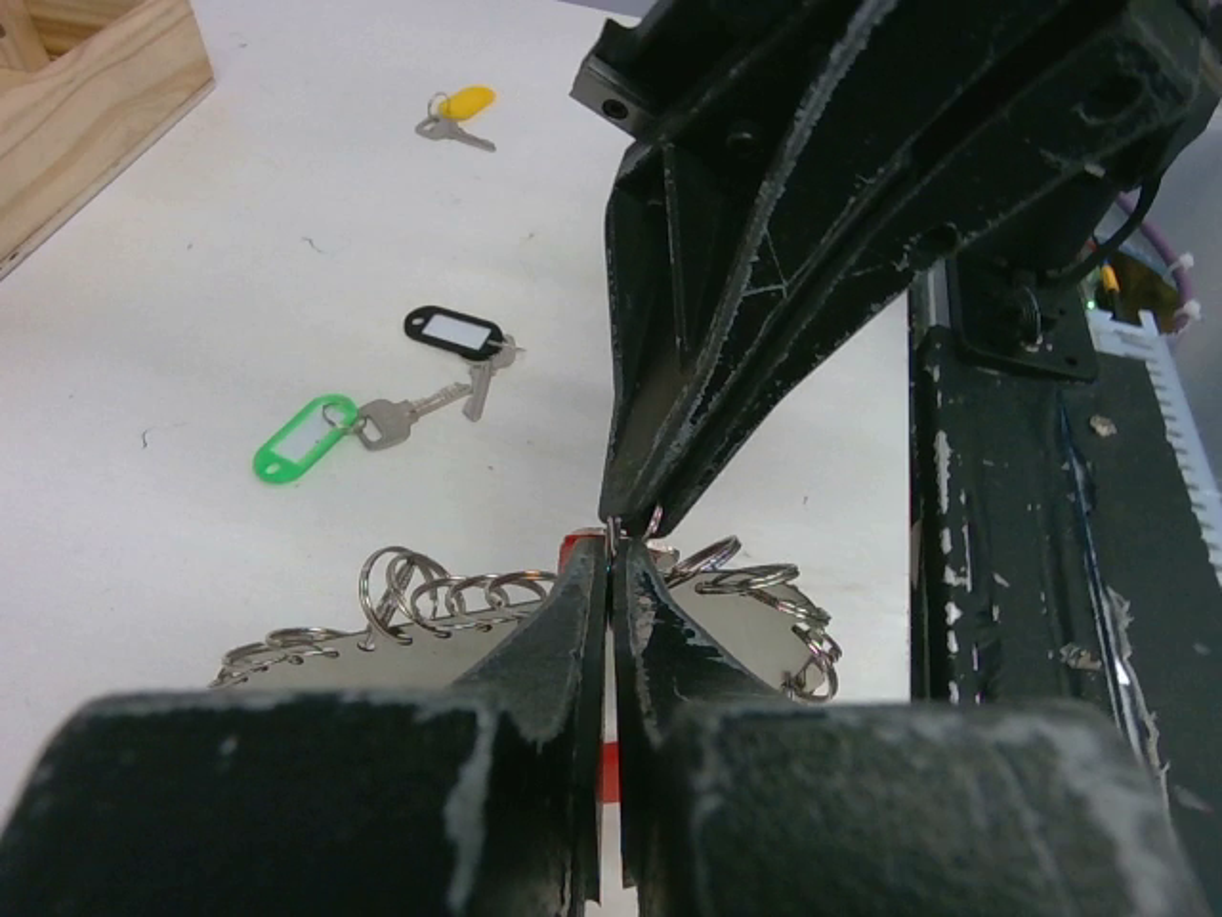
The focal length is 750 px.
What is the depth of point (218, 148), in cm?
42.4
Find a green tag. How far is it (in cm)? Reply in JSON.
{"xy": [325, 421], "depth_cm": 30.6}
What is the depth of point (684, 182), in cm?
15.1
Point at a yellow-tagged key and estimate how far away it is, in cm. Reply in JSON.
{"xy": [461, 106], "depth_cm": 48.1}
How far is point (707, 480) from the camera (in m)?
0.149
